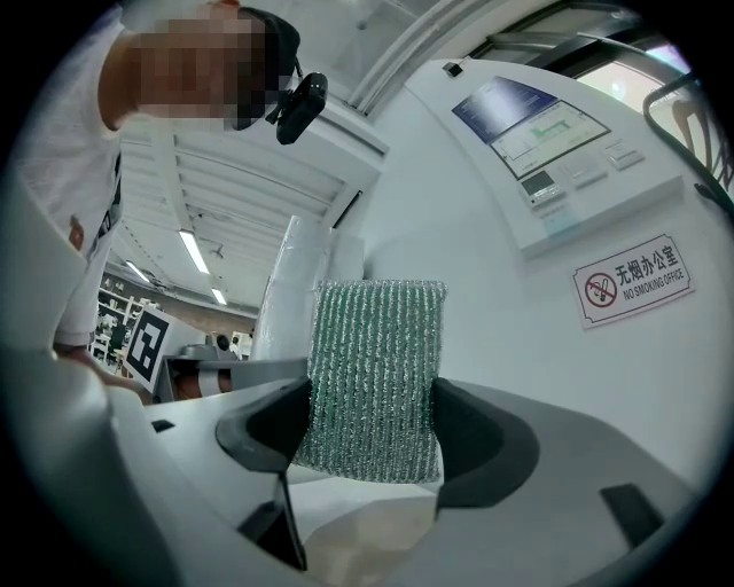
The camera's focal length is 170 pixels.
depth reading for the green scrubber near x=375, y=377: 3 inches
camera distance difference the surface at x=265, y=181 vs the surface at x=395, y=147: 13 inches
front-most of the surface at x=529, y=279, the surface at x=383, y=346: The surface at x=383, y=346
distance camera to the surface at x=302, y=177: 57 inches
